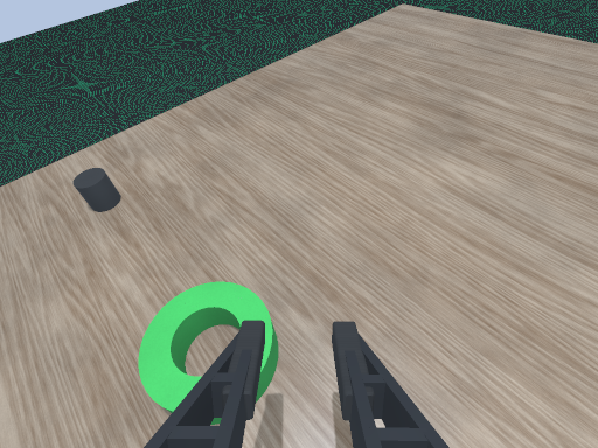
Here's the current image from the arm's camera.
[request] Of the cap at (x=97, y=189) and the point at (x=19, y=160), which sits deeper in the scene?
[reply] the point at (x=19, y=160)
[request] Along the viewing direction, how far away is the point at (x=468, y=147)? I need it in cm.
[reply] 25.5 centimetres
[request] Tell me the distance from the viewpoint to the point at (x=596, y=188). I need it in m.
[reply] 0.216 metres
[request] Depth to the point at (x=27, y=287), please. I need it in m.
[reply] 0.208 metres
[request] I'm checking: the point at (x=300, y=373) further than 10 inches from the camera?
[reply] no
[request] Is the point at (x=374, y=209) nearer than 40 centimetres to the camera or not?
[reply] yes
